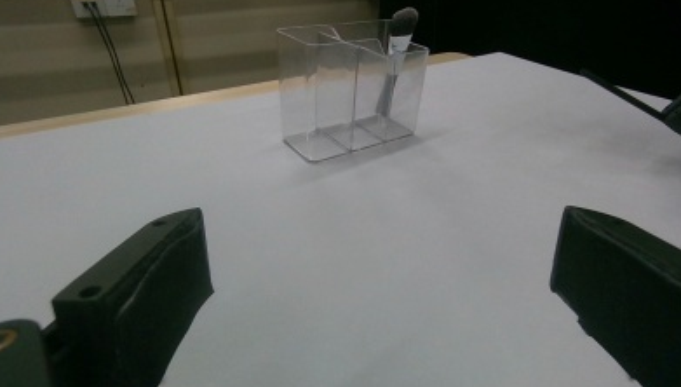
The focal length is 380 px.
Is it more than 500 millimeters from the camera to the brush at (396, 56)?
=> No
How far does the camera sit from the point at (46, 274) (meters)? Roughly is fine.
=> 0.22 meters
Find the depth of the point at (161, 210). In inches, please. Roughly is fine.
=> 11 inches
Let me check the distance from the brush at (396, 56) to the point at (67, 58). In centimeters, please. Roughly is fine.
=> 128 centimeters
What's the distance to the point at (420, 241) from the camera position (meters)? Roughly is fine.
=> 0.25 meters
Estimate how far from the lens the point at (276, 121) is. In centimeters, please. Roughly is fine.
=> 40 centimeters
